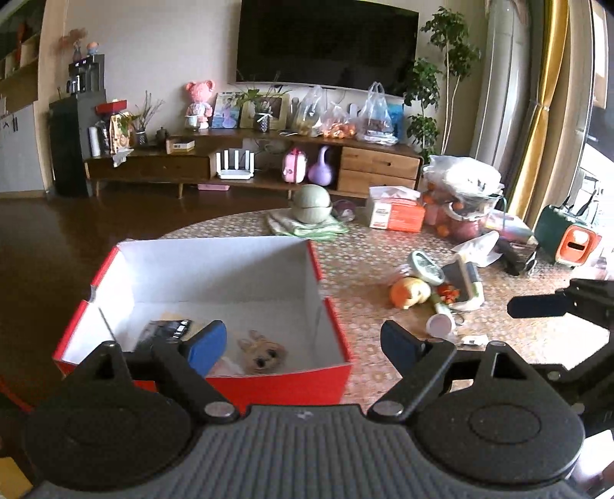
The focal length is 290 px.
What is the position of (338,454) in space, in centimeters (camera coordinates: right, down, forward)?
(0.6, 3.8, 4.5)

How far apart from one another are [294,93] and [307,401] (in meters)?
1.942

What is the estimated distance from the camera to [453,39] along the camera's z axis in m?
1.229

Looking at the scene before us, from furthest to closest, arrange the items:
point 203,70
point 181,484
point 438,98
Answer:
point 203,70, point 438,98, point 181,484

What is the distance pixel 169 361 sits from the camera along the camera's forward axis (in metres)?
0.082

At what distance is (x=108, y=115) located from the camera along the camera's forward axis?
171.6 cm

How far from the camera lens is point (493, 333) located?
1.292 feet

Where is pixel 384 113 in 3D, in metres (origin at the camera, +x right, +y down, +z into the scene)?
(0.514, -0.920, 1.646)

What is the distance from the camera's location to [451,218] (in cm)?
64.4

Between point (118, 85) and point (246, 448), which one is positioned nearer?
point (246, 448)

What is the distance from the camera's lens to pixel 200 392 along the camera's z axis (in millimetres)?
67

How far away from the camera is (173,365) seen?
0.260 feet

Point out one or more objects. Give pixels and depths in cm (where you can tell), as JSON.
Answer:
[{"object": "folded cloth", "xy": [312, 232]}, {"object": "small round clock", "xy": [424, 267], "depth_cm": 44.7}, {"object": "orange plush toy", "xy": [409, 292], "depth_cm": 40.8}, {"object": "orange tissue box", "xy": [397, 215], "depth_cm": 64.5}, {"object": "dark snack packet", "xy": [163, 332], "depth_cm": 28.4}, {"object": "small carton", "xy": [466, 284], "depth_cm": 43.4}]

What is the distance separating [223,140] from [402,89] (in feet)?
4.068

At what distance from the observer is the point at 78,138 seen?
5.278 ft

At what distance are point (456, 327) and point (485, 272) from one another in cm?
22.7

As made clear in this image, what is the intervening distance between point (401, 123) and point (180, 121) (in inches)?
63.64

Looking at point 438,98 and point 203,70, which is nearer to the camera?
point 438,98
